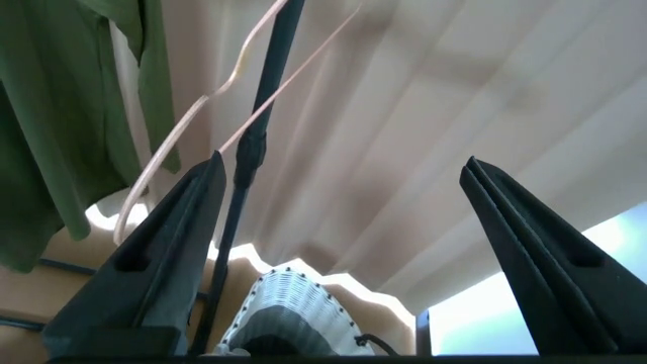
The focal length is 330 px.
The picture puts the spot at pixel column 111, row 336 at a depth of 76 mm.
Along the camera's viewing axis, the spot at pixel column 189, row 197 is 127 mm out.
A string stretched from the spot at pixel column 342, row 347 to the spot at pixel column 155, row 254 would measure 594 mm.
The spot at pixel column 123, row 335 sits 76 mm from the camera.
